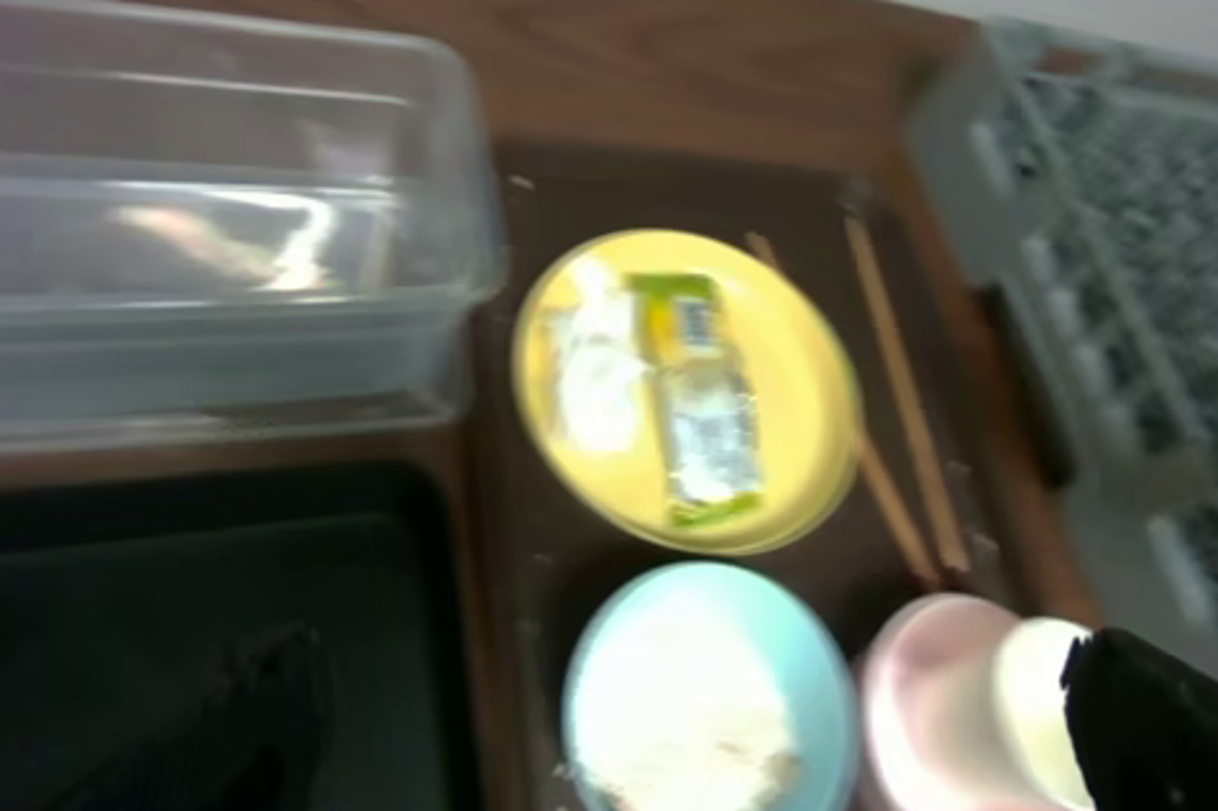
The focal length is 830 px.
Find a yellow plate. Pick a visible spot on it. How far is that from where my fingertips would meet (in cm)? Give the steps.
Where the fingertips would meet: pixel (690, 674), depth ≈ 9.5 cm
Yellow plate: pixel (799, 374), depth ≈ 46.9 cm
Forward = object depth - fingertip depth = 46.9 - 9.5 = 37.4 cm
Right of the fingertips ≈ 5.7 cm
Down from the fingertips ≈ -3.7 cm
Distance = √(forward² + right² + down²) = √(37.4² + 5.7² + (-3.7)²) = 38.0 cm
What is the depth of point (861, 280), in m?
0.532
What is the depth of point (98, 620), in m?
0.302
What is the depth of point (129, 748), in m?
0.068
